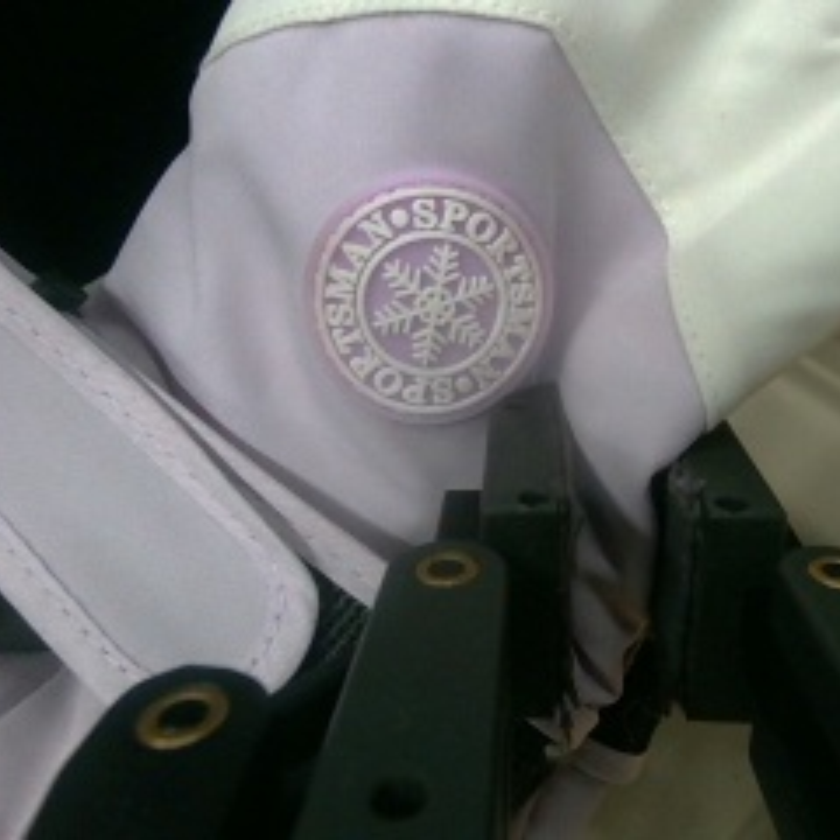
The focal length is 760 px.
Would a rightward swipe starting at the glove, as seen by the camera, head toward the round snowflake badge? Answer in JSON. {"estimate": "no"}
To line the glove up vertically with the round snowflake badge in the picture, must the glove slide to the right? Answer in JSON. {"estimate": "no"}
